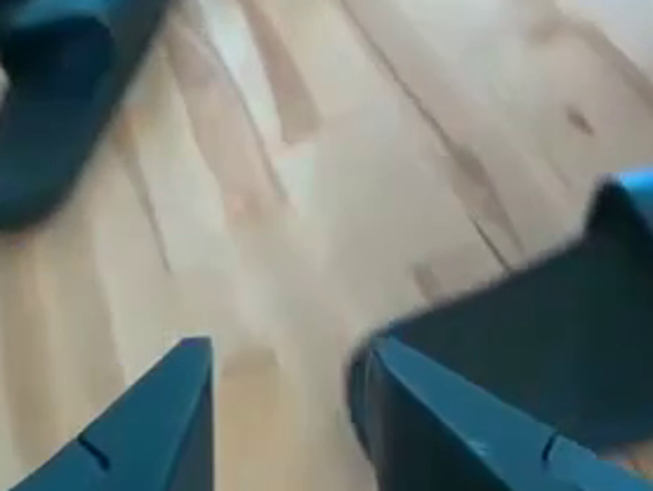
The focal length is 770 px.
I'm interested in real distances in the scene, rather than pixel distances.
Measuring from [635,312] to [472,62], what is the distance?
0.727ft

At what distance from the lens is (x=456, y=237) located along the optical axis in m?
0.444

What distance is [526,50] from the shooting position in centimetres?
51.0

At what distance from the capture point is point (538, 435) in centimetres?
8.0

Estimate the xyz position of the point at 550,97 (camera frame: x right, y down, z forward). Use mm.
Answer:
(134, -89, 484)

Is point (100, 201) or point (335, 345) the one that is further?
point (100, 201)

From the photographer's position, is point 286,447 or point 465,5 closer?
point 286,447

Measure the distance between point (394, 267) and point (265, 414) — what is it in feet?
0.359

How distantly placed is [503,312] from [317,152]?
0.605 ft

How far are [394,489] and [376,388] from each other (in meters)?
0.013

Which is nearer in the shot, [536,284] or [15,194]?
[536,284]

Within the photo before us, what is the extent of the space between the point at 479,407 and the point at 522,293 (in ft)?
0.987

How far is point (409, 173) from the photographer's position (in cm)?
47.9

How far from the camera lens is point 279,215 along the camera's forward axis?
48.5 centimetres

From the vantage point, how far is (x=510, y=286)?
38.0 cm

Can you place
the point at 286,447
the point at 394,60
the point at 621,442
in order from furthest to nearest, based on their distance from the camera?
the point at 394,60
the point at 286,447
the point at 621,442

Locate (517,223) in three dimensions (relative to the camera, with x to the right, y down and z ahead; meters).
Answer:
(0.104, -0.012, 0.441)

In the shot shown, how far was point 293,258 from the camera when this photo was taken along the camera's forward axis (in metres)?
0.464

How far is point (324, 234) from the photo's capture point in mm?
468

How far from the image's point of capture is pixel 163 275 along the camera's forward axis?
0.481 m

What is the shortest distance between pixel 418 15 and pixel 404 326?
267 mm

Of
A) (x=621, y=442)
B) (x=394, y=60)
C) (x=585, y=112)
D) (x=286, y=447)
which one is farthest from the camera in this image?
(x=394, y=60)

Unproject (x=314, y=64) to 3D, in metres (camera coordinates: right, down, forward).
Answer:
(-0.010, -0.129, 0.554)
